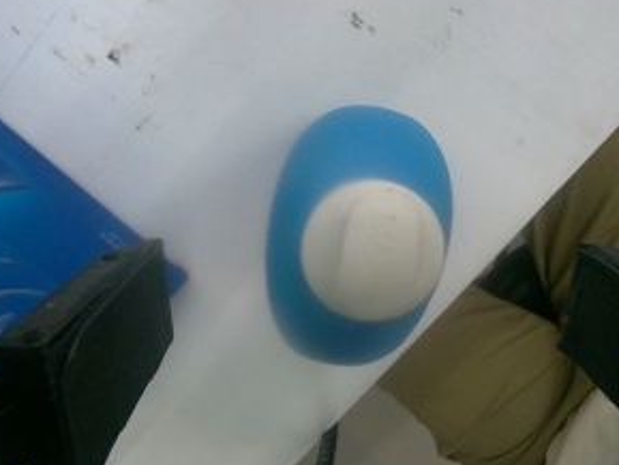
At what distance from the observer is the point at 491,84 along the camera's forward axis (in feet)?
0.913

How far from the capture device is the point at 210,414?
0.320 m

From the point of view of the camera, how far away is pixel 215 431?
1.060 ft

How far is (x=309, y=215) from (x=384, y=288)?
2.4 cm

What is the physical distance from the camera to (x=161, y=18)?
0.891 feet

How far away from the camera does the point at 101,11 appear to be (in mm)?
271

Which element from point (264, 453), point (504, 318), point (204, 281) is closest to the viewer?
point (204, 281)

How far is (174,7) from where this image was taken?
10.65 inches

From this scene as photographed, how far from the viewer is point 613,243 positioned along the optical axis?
0.428 metres

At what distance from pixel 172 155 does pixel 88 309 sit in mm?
228

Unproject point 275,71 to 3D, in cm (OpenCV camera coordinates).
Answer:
(-2.0, -9.6, 27.7)

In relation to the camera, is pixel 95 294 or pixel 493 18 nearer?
pixel 95 294

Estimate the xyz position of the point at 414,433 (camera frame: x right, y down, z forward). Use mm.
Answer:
(238, 455, 1045)

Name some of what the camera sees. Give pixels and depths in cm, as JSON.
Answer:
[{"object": "round white cap", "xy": [373, 253], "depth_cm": 9.7}]

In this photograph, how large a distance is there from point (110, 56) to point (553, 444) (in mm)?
491

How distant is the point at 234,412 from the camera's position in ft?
1.051

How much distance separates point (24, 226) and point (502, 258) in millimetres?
522
